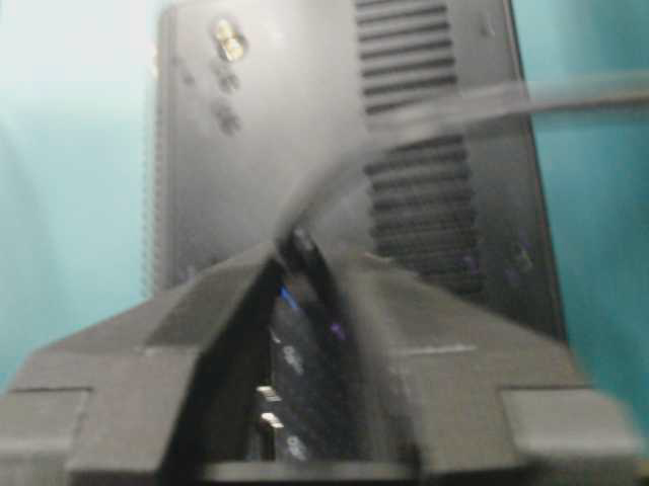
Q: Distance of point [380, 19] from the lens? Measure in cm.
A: I'd estimate 20.8cm.
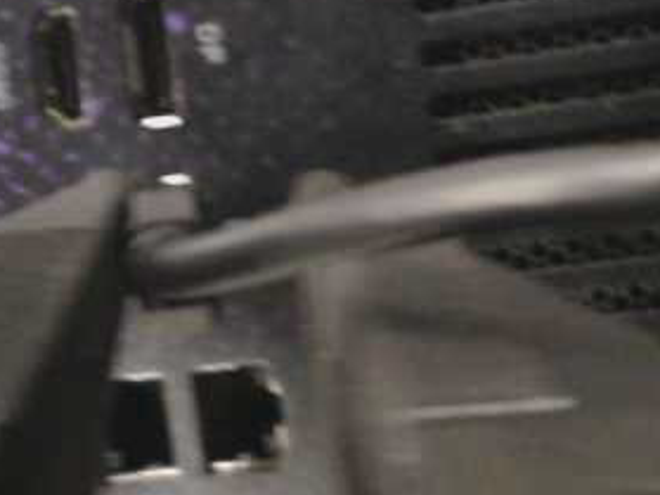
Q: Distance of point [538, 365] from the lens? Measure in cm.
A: I'd estimate 10.1cm.
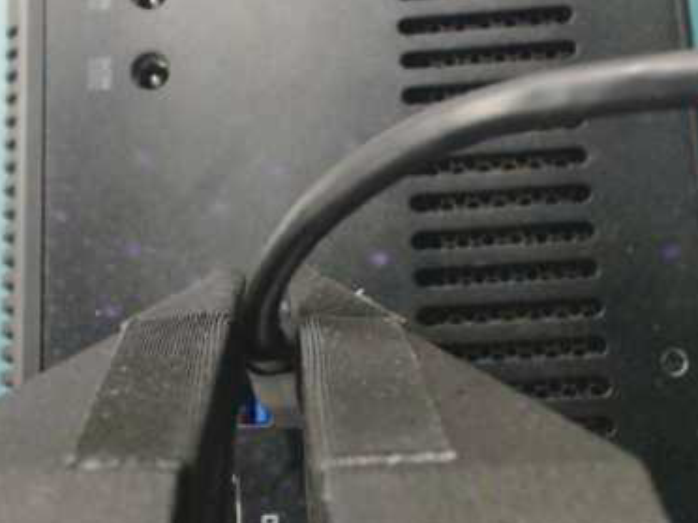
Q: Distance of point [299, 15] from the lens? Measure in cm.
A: I'd estimate 20.8cm.
